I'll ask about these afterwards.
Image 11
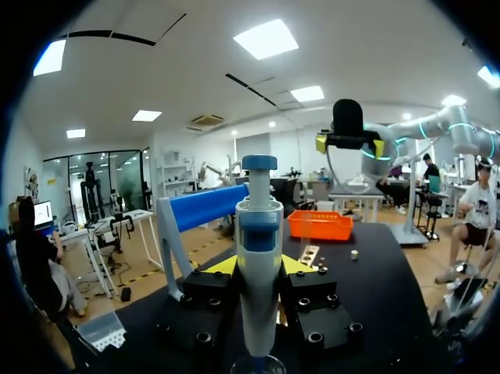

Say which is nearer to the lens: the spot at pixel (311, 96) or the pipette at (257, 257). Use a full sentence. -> Of the spot at pixel (311, 96) and the pipette at (257, 257), the shallower in depth is the pipette at (257, 257).
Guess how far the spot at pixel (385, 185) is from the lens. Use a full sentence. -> From where the picture was taken, the spot at pixel (385, 185) is about 3.46 m away.
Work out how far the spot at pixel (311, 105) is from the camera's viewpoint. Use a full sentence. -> The camera is separated from the spot at pixel (311, 105) by 3.50 m.
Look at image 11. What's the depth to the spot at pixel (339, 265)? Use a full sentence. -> Looking through the camera, the spot at pixel (339, 265) is about 0.46 m away.
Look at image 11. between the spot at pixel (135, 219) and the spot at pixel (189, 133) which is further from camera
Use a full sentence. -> In terms of distance to the camera, between the spot at pixel (135, 219) and the spot at pixel (189, 133) the larger belongs to the spot at pixel (189, 133).
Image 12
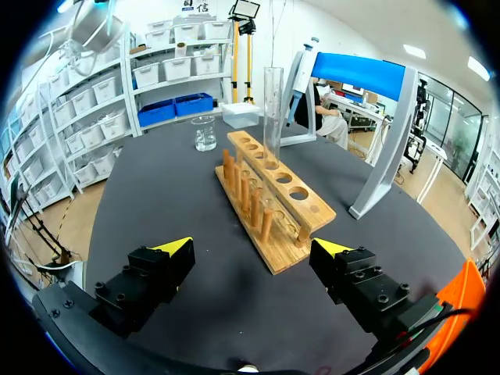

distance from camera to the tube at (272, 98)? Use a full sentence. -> Seen from the camera, the tube at (272, 98) lies at a depth of 0.15 m.
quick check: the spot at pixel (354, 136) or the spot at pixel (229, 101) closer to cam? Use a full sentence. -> Between the spot at pixel (229, 101) and the spot at pixel (354, 136), the nearer to the camera turns out to be the spot at pixel (229, 101).
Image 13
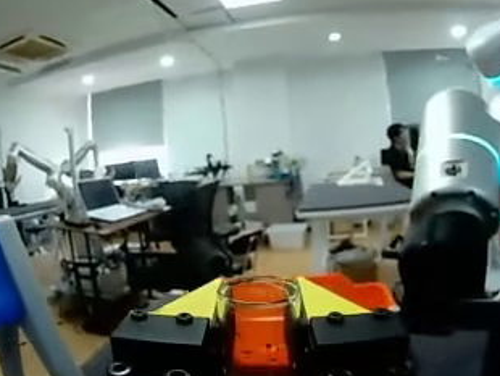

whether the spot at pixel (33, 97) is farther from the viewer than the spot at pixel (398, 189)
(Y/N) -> Y.
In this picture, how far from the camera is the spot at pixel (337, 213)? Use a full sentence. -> The image puts the spot at pixel (337, 213) at a depth of 1.71 m.
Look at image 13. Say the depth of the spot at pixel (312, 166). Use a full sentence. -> The camera's distance to the spot at pixel (312, 166) comes out to 5.11 m.
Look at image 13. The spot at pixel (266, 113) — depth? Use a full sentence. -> The camera sees the spot at pixel (266, 113) at a depth of 5.19 m.
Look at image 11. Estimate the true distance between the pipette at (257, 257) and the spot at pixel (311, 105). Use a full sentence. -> Measured point to point, the pipette at (257, 257) and the spot at pixel (311, 105) are 4.27 m apart.
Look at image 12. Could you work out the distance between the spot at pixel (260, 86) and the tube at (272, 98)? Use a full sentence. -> The 3D distance between the spot at pixel (260, 86) and the tube at (272, 98) comes to 2.55 m.
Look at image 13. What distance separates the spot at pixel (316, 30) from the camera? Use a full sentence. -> The spot at pixel (316, 30) appears at a camera distance of 3.87 m.
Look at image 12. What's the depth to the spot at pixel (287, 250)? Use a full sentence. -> From the lens, the spot at pixel (287, 250) is about 0.19 m away.
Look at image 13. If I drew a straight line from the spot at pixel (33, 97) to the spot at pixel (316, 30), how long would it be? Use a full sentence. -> A straight line from the spot at pixel (33, 97) to the spot at pixel (316, 30) would be 4.45 m long.
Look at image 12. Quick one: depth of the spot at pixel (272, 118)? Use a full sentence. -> Seen from the camera, the spot at pixel (272, 118) lies at a depth of 0.17 m.
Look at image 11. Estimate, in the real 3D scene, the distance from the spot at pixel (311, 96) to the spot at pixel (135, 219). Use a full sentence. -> The estimated distance from the spot at pixel (135, 219) to the spot at pixel (311, 96) is 3.63 m.
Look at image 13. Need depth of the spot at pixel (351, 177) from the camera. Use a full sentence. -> The estimated depth of the spot at pixel (351, 177) from the camera is 2.80 m.
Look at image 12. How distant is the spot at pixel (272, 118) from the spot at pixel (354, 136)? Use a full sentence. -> In the real scene, the spot at pixel (354, 136) and the spot at pixel (272, 118) are separated by 3.23 m, point to point.
